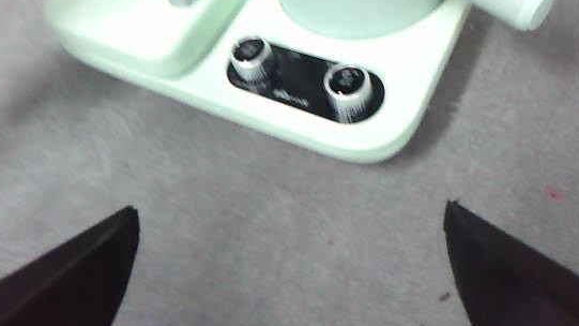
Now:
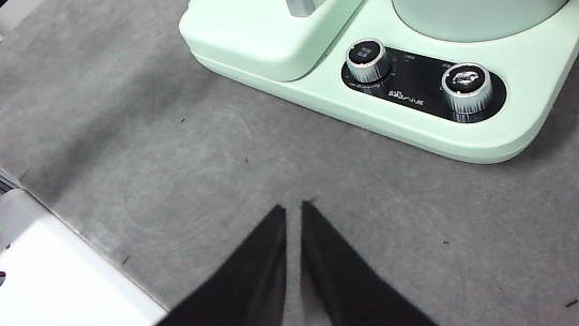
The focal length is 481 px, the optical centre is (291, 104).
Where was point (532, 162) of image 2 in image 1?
[409, 159]
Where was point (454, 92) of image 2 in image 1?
[336, 94]
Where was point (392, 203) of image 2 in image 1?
[279, 204]
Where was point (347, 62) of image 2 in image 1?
[231, 60]
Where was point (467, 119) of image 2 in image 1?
[349, 120]
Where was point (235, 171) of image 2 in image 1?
[115, 176]
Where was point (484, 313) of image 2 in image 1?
[365, 312]
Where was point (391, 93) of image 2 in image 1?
[276, 93]
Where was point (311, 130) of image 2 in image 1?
[198, 129]
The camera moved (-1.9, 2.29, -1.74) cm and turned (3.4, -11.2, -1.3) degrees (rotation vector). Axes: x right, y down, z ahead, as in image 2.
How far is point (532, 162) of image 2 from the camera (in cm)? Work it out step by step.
In image 1: (409, 159)
Lens distortion: small
Corrected for the turn = (409, 159) rotated by (-3.4, 11.2, 1.3) degrees = (515, 197)
Shift in y = 197 − 162 = 35 px
Pixels from centre = 197 − 104 = 93 px
Depth = (focal length × move down − pixels from centre × move ahead) ÷ shift = (481 × 2.29 − 93 × (-1.74)) ÷ 35 = (1101.49 − (-161.82)) ÷ 35 = 1263.31 ÷ 35 = 36.1 cm
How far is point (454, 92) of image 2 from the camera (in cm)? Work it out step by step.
In image 1: (336, 94)
Lens distortion: small
Corrected for the turn = (336, 94) rotated by (-3.4, 11.2, 1.3) degrees = (434, 125)
Shift in y = 125 − 92 = 33 px
Pixels from centre = 125 − 104 = 21 px
Depth = (focal length × move down − pixels from centre × move ahead) ÷ shift = (481 × 2.29 − 21 × (-1.74)) ÷ 33 = (1101.49 − (-36.54)) ÷ 33 = 1138.03 ÷ 33 = 34.5 cm
